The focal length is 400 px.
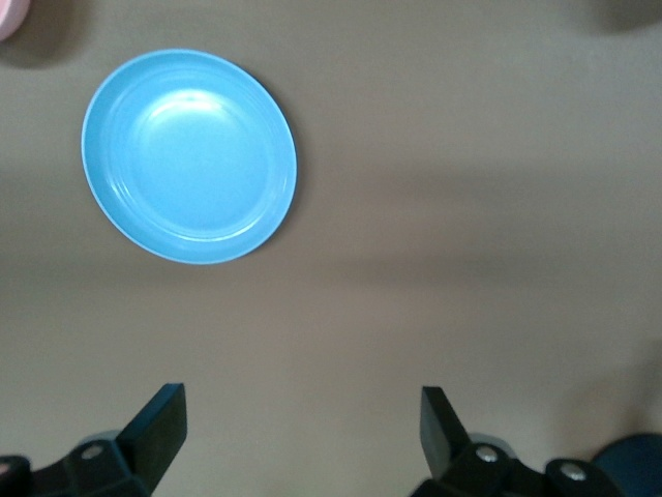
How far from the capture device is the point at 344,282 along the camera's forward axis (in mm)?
444

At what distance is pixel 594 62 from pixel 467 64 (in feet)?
0.40

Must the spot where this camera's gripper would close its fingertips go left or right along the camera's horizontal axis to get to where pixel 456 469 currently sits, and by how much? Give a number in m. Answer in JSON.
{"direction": "right", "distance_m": 0.042}

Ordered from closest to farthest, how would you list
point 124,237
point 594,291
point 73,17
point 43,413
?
1. point 73,17
2. point 124,237
3. point 594,291
4. point 43,413

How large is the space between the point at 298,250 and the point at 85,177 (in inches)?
8.86

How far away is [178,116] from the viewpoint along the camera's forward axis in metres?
0.38

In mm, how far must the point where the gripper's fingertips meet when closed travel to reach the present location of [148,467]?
63

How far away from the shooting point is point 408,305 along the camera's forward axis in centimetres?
45.7

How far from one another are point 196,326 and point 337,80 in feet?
1.00

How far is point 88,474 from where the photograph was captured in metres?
0.10

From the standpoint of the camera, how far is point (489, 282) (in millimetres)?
451

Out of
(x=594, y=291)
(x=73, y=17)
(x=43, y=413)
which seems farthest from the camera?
(x=43, y=413)

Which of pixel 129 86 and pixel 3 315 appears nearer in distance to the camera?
pixel 129 86

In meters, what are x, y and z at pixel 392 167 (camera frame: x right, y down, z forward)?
(0.059, -0.083, 0.404)

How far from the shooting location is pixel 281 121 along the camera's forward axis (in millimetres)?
370

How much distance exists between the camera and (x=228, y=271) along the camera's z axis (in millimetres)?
436

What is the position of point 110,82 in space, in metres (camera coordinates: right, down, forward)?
(-0.199, -0.149, 0.353)

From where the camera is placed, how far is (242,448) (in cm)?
52.1

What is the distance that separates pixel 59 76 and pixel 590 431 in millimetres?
740

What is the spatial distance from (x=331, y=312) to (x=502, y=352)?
0.22 meters

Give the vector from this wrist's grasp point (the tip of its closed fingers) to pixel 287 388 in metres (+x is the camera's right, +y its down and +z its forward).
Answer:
(-0.046, 0.110, 0.326)

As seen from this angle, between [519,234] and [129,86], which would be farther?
[519,234]

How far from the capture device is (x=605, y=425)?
53.0cm

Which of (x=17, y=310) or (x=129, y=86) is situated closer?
(x=129, y=86)

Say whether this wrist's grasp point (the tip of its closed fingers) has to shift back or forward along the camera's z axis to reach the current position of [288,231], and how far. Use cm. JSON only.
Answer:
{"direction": "forward", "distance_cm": 25.9}

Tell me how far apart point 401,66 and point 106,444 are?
36.8cm

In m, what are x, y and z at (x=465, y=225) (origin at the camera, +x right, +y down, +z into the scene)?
(0.141, -0.027, 0.427)
